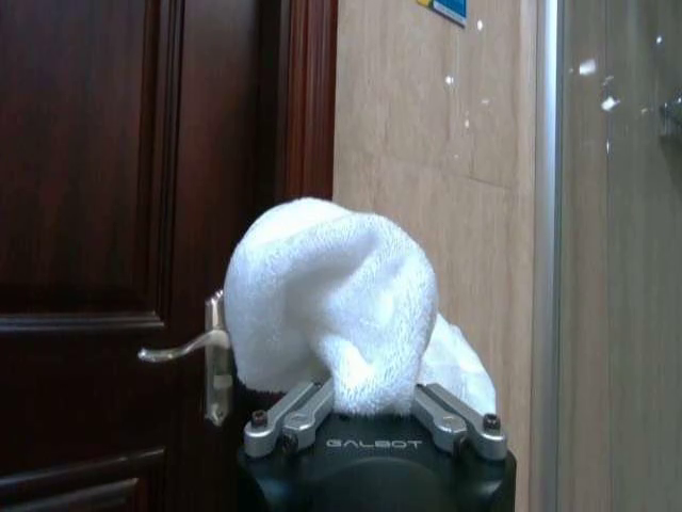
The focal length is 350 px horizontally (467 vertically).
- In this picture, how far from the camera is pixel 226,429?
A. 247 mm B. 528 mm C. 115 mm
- B
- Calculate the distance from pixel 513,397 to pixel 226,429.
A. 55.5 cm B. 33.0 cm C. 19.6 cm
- A
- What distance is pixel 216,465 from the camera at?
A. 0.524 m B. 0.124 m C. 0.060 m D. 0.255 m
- A
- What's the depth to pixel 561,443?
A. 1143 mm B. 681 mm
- B
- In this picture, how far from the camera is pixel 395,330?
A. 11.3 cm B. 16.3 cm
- B
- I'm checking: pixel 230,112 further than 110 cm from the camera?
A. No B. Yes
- A
